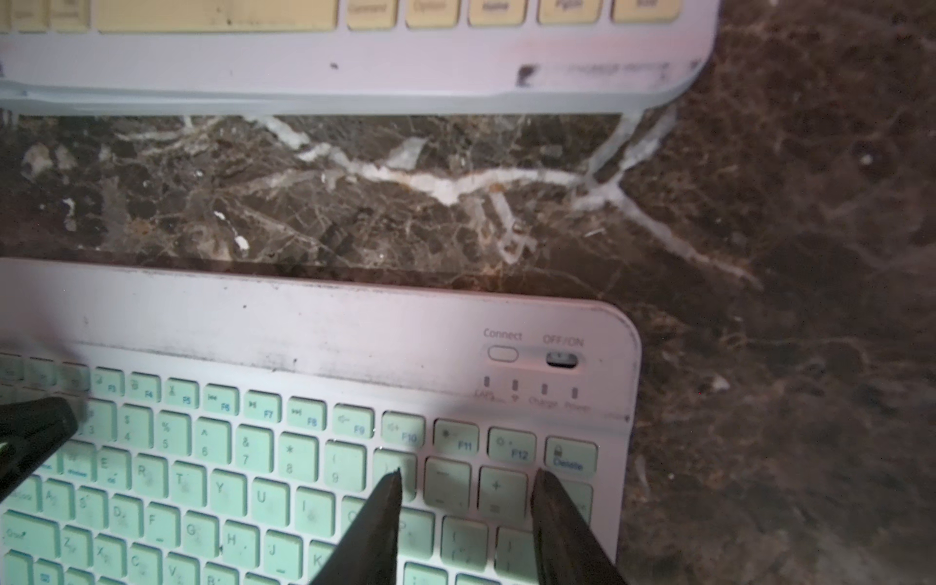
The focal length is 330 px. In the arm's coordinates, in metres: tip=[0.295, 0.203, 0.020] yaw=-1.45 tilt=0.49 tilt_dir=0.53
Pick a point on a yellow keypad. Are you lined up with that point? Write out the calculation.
Yellow keypad: pixel (355, 50)
Spot straight below the gripper: (465, 487)
Offset right in the picture ≈ -0.030 m
Offset up in the picture ≈ 0.115 m
Picture right, in the arm's axes = (cos(yaw), sin(yaw)) = (cos(-1.45), sin(-1.45)) = (0.121, -0.993)
Picture up, in the arm's axes = (-sin(yaw), cos(yaw)) = (0.993, 0.121)
Move = offset right × picture right + offset up × picture up = -0.030 × (0.121, -0.993) + 0.115 × (0.993, 0.121) = (0.111, 0.044) m
Goal = tip + move = (0.295, 0.203) + (0.111, 0.044) = (0.406, 0.247) m
Length of the move = √(0.111² + 0.044²) = 0.119 m
Lined up (within 0.02 m)? 0.119 ≥ 0.02, so no
